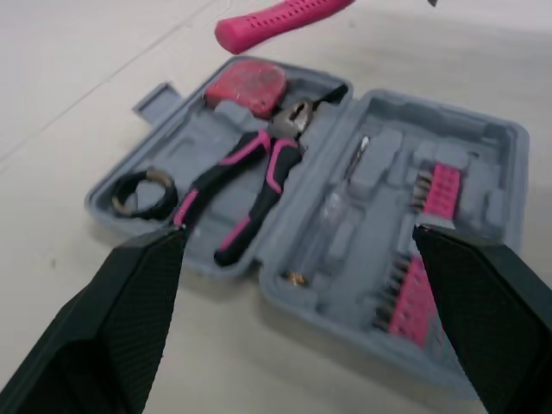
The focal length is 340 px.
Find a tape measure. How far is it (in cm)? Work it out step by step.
Location: (251, 82)
Endpoints: (218, 78), (283, 94)
Size in pixels = √((283 − 218)² + (94 − 78)²) = 67 px
Physical size ≈ 6.0 cm
Distance from the camera = focal length × physical size ÷ size in pixels = 340 × 6.0 ÷ 67 = 30.4 cm
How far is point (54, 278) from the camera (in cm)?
21.1
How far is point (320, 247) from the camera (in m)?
0.20
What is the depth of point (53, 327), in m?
0.06
